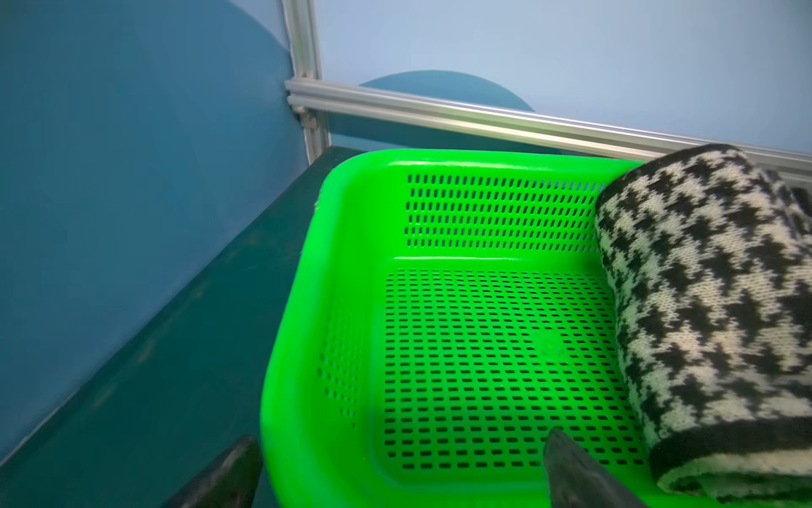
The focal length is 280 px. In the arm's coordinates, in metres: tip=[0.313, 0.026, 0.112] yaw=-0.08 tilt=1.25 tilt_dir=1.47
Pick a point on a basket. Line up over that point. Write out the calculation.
Basket: at (444, 350)
Going straight down, the gripper lands at: (390, 488)
Error right in the picture ≈ 0.039 m
Error up in the picture ≈ 0.083 m
Picture right, in the arm's axes = (cos(yaw), sin(yaw)) = (cos(-0.08), sin(-0.08)) = (0.997, -0.080)
Picture up, in the arm's axes = (-sin(yaw), cos(yaw)) = (0.080, 0.997)
Move = error right * picture right + error up * picture up = 0.039 * (0.997, -0.080) + 0.083 * (0.080, 0.997) = (0.046, 0.080) m
New position = tip + move = (0.313, 0.026) + (0.046, 0.080) = (0.359, 0.106) m
Distance to move = sqrt(0.046^2 + 0.080^2) = 0.092 m
Lined up before moving (within 0.02 m)? 0.092 >= 0.02, so no
